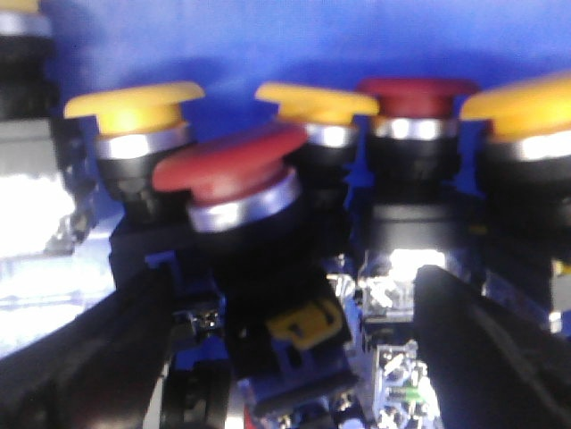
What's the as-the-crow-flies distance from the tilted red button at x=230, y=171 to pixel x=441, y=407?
0.072 metres
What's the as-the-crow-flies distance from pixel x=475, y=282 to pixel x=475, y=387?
0.046 metres
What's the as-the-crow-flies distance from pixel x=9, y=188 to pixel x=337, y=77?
0.100 metres
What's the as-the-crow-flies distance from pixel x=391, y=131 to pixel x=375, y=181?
0.016 metres
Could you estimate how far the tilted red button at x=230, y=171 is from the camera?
0.092 metres
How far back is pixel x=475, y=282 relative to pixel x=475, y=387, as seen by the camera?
0.041 metres
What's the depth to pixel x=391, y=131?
0.121 metres
